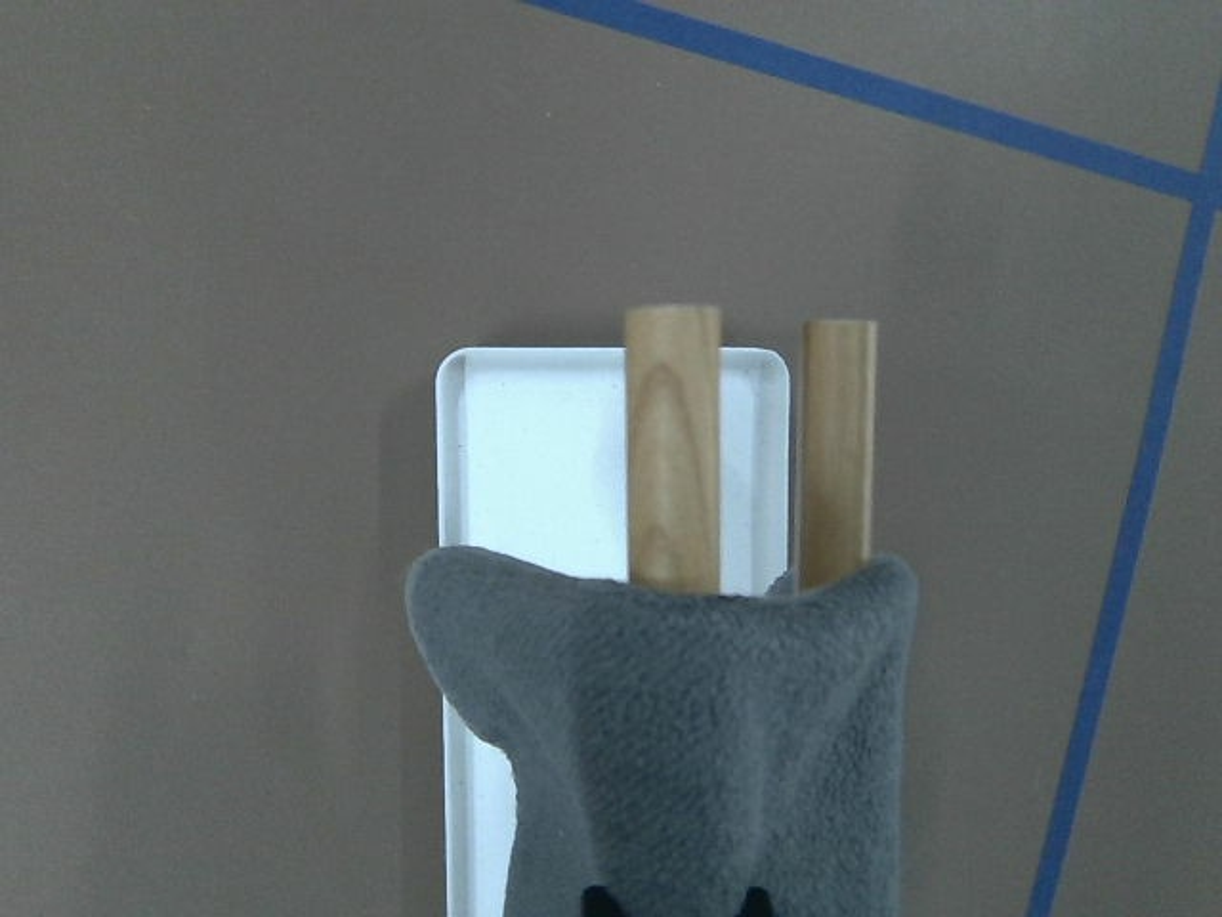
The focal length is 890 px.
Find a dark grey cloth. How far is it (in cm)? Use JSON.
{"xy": [701, 744], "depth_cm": 11.9}
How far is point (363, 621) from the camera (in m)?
0.271
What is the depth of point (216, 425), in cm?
25.8
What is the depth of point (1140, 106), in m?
0.304
